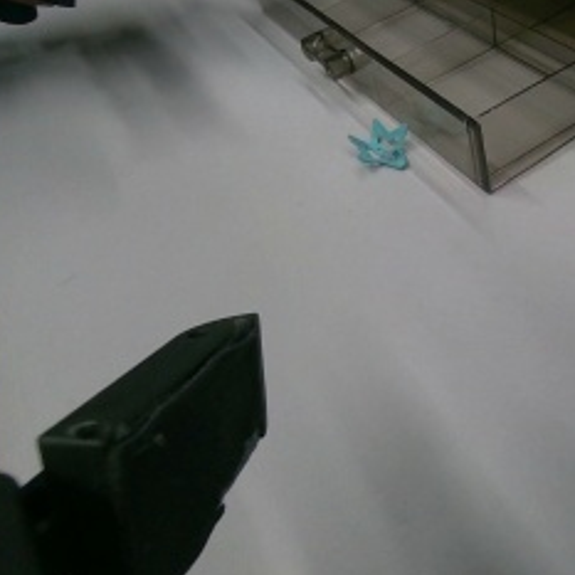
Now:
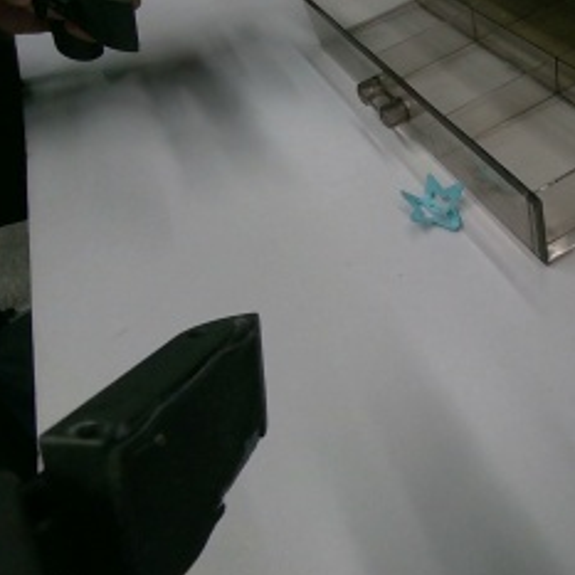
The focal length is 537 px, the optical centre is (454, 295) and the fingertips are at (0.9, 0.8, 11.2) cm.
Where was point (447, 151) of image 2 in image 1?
[392, 100]
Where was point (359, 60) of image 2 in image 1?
[302, 20]
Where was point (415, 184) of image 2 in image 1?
[361, 130]
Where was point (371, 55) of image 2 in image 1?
[316, 11]
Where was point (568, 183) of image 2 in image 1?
[506, 116]
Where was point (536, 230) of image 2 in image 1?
[477, 155]
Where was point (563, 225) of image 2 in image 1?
[503, 158]
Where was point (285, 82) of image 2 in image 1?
[231, 48]
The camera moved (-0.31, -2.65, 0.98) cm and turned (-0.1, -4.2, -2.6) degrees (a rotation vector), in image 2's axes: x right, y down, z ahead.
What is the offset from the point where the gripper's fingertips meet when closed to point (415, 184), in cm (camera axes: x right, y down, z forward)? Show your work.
Match in image 1: (361, 130)
Lens distortion: small
Without the rotation = (361, 130) rotated by (0.1, 4.2, 2.6) degrees = (409, 127)
Parallax in y = 127 − 184 = -57 px
Pixels from centre = 127 − 295 = -168 px
Depth = (focal length × move down − pixels from centre × move ahead) / parallax = (537 × (-2.65) − (-168) × 0.98) / (-57) = (-1423.05 − (-164.64)) / (-57) = -1258.41 / (-57) = 22.1 cm
Right of the camera = (x − centre x) × depth / focal length = (415 − 454) × 22.1 / 537 = -1.6 cm
Down from the camera = (y − centre y) × depth / focal length = (184 − 295) × 22.1 / 537 = -4.6 cm
From the fingertips = (right, down, depth) − fingertips = (-1.6, -4.6, 22.1) − (0.9, 0.8, 11.2) = (-2.5, -5.4, 10.9) cm
If I closed now, would that point be between the fingertips? no
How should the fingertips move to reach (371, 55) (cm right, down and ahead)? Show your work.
Match in image 1: (316, 11)
Lens distortion: small
Without the rotation = (316, 11) rotated by (0.1, 4.2, 2.6) degrees = (370, 9)
Parallax in y = 9 − 55 = -46 px
Pixels from centre = 9 − 295 = -286 px
Depth = (focal length × move down − pixels from centre × move ahead) / parallax = (537 × (-2.65) − (-286) × 0.98) / (-46) = (-1423.05 − (-280.28)) / (-46) = -1142.77 / (-46) = 24.8 cm
Right of the camera = (x − centre x) × depth / focal length = (371 − 454) × 24.8 / 537 = -3.8 cm
Down from the camera = (y − centre y) × depth / focal length = (55 − 295) × 24.8 / 537 = -11.1 cm
From the fingertips = (right, down, depth) − fingertips = (-3.8, -11.1, 24.8) − (0.9, 0.8, 11.2) = (-4.7, -11.9, 13.6) cm
If I closed now, would that point be between the fingertips? no
